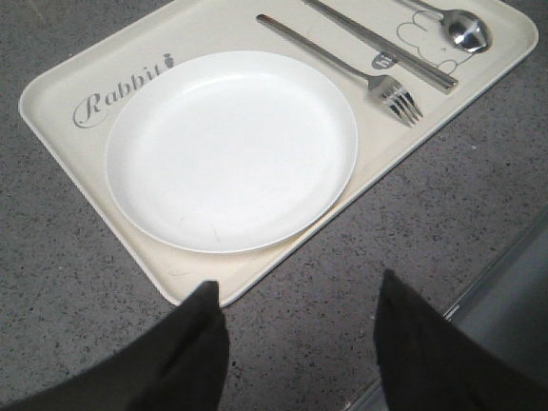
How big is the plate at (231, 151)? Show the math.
Real span ~ 18.2 cm
Edges: (106, 152), (356, 152)
Span in the image = 356 - 106 = 250 px
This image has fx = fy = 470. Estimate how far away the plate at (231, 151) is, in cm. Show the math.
Distance = focal length * real span / span in the image = 470 * 18.2 / 250 = 34.2 cm
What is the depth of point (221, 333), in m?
0.11
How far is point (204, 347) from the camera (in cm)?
9.6
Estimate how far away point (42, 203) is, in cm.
34.6
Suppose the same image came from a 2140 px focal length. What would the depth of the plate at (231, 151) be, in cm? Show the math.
Distance = focal length * real span / span in the image = 2140 * 18.2 / 250 = 155.8 cm
